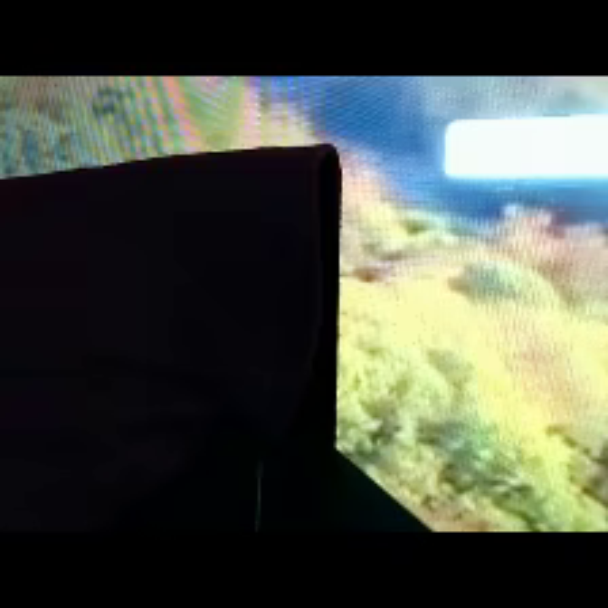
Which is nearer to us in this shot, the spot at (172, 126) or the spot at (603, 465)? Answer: It looks like the spot at (603, 465) is nearer.
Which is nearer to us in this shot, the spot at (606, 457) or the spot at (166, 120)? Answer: It looks like the spot at (606, 457) is nearer.
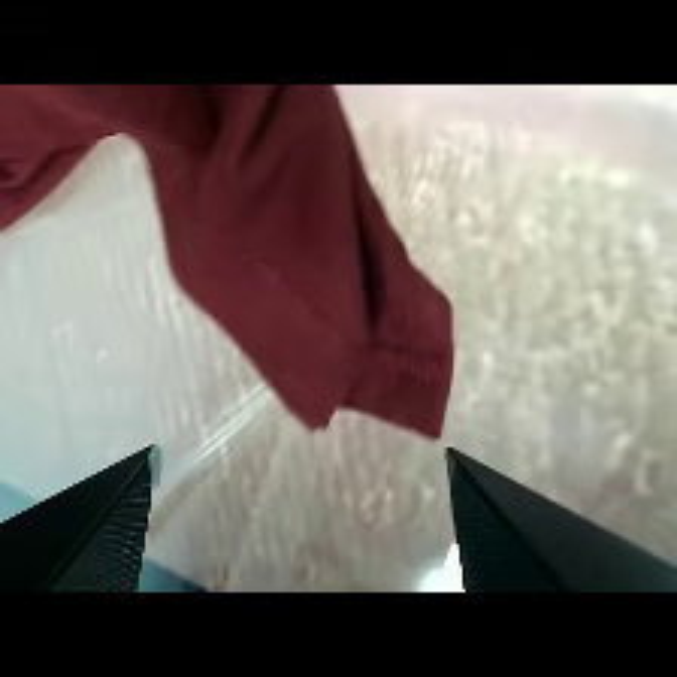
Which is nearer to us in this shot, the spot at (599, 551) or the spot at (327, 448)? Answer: It looks like the spot at (599, 551) is nearer.
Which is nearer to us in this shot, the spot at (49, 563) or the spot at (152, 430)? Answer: It looks like the spot at (49, 563) is nearer.
